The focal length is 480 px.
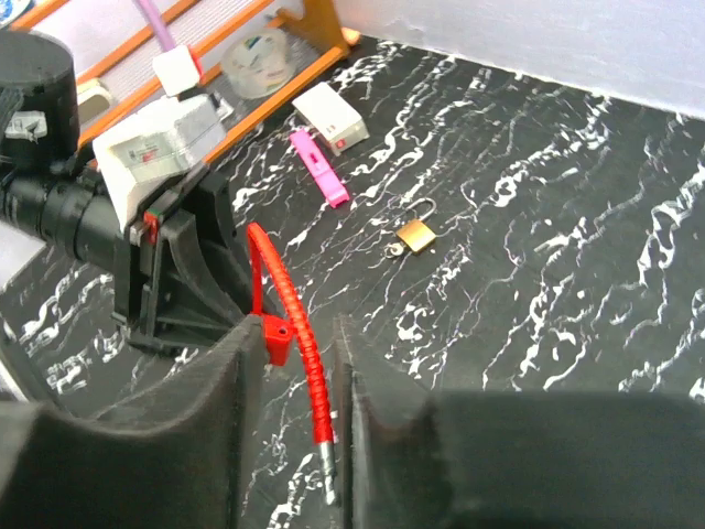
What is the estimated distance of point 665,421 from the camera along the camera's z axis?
3.4cm

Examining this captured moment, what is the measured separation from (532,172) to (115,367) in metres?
0.558

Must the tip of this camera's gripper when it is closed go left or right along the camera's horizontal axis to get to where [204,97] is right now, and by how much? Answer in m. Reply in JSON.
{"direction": "left", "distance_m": 0.056}

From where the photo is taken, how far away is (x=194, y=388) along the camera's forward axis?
8.5 cm

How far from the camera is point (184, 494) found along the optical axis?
60 mm

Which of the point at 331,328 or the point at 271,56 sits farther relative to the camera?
the point at 271,56

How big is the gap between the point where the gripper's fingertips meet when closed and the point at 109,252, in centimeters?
18.1

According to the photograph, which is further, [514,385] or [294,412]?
[294,412]

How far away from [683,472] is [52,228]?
31.5 centimetres

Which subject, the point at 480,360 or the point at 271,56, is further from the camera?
the point at 271,56

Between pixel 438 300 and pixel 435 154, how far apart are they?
0.675 ft

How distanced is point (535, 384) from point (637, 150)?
29.6cm

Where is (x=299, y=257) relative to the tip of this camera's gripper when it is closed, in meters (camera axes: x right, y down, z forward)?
(-0.049, -0.028, 0.444)

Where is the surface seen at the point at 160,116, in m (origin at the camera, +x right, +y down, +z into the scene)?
(-0.090, -0.069, 0.218)

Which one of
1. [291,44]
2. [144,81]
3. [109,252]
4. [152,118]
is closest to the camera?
[152,118]

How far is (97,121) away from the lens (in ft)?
1.914

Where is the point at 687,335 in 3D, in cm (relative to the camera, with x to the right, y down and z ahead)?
(29.6, 6.3, 43.9)

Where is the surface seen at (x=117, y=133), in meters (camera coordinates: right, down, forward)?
(-0.111, -0.062, 0.218)

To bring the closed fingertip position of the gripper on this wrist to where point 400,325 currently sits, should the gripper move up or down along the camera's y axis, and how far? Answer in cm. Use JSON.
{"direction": "down", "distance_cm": 4.6}

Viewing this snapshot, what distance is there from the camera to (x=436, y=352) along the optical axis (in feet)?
1.599

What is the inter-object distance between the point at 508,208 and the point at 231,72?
473 mm

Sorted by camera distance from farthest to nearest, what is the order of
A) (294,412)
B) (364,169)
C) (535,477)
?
(364,169)
(294,412)
(535,477)

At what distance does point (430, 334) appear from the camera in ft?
1.634

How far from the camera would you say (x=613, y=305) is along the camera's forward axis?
468mm

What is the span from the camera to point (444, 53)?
712 mm

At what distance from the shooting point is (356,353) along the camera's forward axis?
10.7 centimetres

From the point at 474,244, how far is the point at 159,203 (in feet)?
1.223
